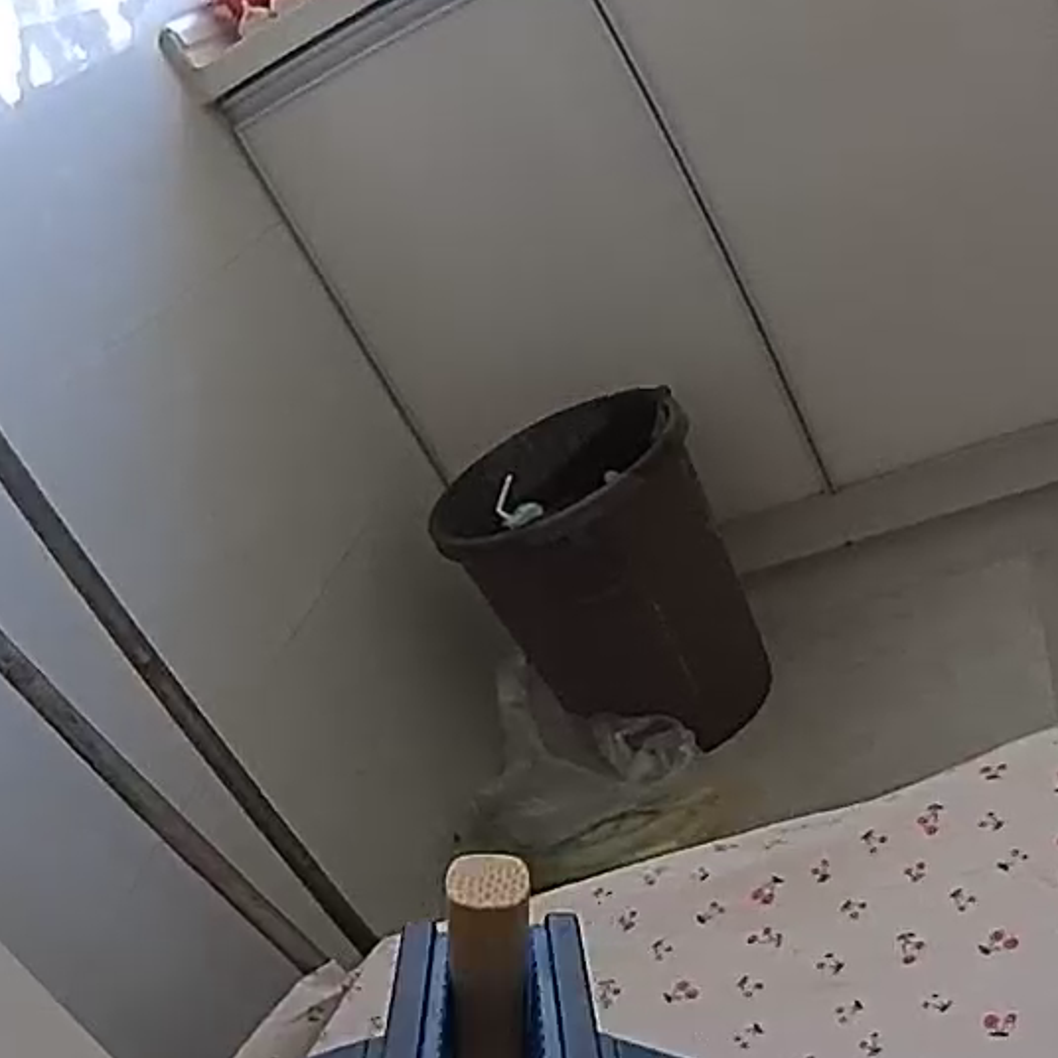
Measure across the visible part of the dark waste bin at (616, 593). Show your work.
True size ≈ 21.3 cm
Edges: (505, 623), (725, 548)
Size in pixels = √((725 − 505)² + (623 − 548)²) = 232 px
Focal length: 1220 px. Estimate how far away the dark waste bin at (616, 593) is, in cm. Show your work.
Distance from the camera = focal length × true size ÷ size in pixels = 1220 × 21.3 ÷ 232 = 112.0 cm
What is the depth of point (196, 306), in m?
1.06
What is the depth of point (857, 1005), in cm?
49.4
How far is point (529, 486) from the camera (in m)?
1.21
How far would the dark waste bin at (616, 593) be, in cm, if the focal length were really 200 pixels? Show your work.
Distance from the camera = focal length × true size ÷ size in pixels = 200 × 21.3 ÷ 232 = 18.4 cm
